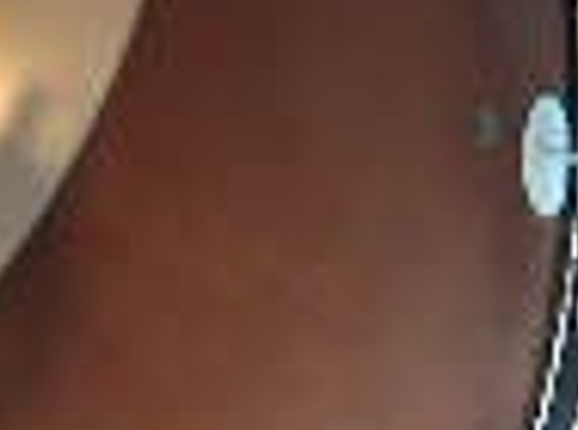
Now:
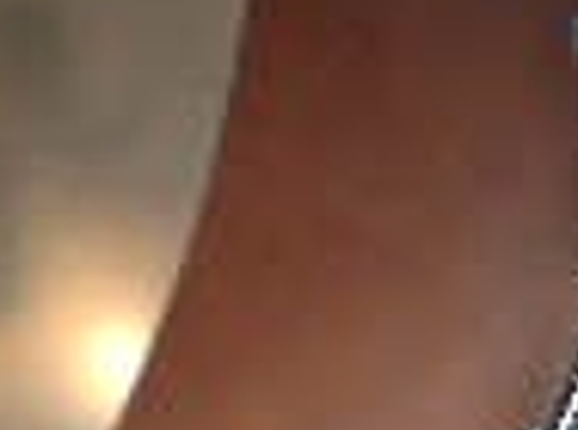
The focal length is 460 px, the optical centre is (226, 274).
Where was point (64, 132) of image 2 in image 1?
[60, 24]
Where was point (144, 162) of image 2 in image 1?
[93, 44]
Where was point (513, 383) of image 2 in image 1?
out of view
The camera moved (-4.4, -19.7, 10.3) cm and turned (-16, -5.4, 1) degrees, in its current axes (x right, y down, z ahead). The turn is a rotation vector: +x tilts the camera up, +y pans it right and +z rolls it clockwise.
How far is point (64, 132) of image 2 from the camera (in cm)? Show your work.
In image 1: (60, 24)
Lens distortion: too large to triangulate
Depth ≈ 12.8 cm
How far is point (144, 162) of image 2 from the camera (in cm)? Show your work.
In image 1: (93, 44)
Lens distortion: too large to triangulate
Depth ≈ 14.0 cm
